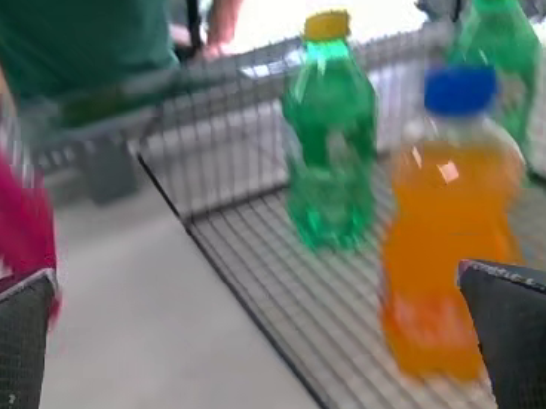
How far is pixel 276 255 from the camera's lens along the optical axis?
0.429 metres

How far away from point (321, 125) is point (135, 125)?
189 millimetres

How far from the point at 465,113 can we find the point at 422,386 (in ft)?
0.477

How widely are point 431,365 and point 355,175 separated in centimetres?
14.0

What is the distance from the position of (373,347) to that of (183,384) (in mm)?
112

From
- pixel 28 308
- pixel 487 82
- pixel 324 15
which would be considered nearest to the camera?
pixel 28 308

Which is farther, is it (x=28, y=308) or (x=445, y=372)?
(x=445, y=372)

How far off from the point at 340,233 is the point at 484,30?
162 millimetres

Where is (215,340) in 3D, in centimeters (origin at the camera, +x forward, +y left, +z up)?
(35.5, 3.5, -8.4)

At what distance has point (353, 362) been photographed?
0.331m

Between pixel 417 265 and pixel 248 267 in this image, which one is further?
pixel 248 267

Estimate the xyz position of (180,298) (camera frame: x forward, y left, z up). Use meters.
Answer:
(0.393, 0.064, -0.065)

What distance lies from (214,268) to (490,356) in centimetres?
33.5

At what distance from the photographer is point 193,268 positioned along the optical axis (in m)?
0.422

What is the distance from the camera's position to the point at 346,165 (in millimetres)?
388

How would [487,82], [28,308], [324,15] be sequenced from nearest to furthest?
[28,308] → [487,82] → [324,15]

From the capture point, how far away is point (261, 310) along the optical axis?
0.377 meters

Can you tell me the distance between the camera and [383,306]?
0.302 m

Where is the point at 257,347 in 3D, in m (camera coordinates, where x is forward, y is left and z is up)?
(0.347, 0.009, -0.086)

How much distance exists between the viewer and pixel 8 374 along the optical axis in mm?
72

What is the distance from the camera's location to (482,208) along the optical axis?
0.846ft

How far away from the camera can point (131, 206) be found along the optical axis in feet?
1.653

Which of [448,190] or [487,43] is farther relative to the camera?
[487,43]
